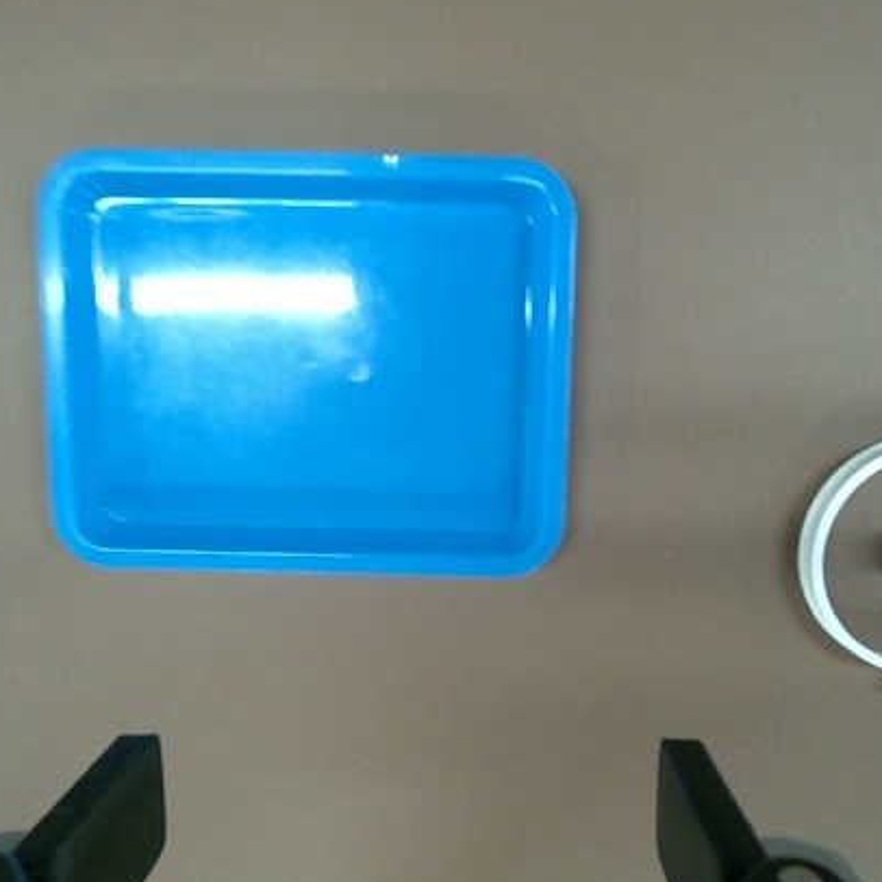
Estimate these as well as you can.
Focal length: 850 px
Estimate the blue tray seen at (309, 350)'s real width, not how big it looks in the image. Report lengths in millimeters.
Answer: 334 millimeters
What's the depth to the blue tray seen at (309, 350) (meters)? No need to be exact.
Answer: 0.56 meters
